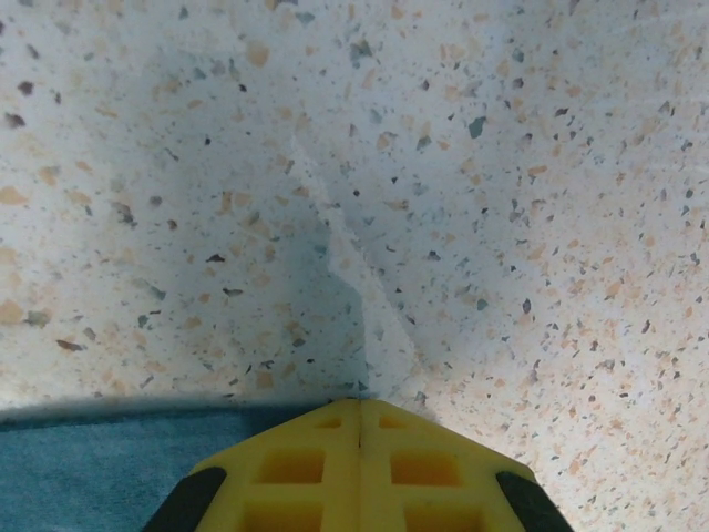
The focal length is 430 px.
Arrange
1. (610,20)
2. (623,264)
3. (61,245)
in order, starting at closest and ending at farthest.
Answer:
1. (61,245)
2. (610,20)
3. (623,264)

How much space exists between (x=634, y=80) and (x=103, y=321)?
0.388ft

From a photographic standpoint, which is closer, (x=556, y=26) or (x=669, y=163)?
(x=556, y=26)

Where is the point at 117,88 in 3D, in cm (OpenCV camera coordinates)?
(-3.6, -2.7, 6.5)

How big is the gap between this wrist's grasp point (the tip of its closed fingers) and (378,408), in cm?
1.1

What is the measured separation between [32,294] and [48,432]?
0.085 ft

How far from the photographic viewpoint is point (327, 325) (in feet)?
0.285

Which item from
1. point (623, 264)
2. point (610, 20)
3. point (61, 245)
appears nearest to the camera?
point (61, 245)

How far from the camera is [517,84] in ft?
0.280

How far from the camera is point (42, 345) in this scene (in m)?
0.071

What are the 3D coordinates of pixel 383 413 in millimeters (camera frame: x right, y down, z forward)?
(6, 28, 82)

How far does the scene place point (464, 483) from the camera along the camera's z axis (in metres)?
0.061

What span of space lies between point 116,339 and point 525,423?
10.0 cm

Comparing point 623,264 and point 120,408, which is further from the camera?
point 623,264

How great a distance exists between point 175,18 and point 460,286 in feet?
0.237

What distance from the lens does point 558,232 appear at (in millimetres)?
99

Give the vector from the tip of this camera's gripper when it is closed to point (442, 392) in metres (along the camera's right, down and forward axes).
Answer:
(0.020, -0.004, 0.009)

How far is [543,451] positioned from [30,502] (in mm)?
120

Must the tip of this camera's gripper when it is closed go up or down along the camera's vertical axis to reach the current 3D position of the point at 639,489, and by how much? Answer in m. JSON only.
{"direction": "down", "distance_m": 0.040}

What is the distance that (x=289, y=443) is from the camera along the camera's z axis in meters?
0.071

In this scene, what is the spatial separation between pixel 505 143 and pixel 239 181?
5.4cm

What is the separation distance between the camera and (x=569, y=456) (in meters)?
0.125

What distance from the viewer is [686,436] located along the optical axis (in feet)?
0.464

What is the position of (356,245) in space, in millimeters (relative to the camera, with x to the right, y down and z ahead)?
(0, -4, 84)

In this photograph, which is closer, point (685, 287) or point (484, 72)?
point (484, 72)

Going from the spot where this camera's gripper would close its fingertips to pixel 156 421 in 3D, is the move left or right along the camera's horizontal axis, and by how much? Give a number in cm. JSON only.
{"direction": "left", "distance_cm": 3.8}

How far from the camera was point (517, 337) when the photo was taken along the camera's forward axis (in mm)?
105
